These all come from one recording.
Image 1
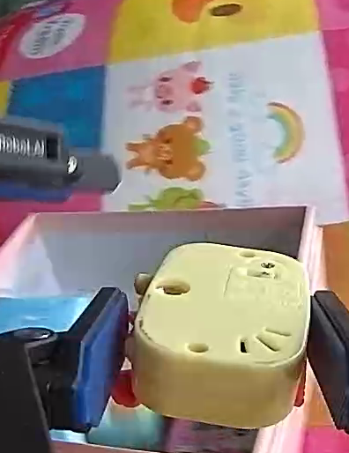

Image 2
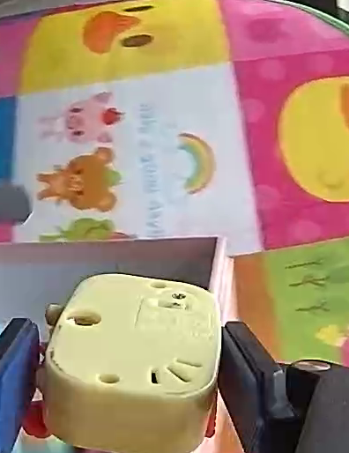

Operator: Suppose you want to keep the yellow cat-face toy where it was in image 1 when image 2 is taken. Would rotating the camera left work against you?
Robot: no
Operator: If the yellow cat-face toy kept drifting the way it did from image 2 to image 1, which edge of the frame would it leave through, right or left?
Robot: right
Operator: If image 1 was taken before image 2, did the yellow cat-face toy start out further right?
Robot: yes
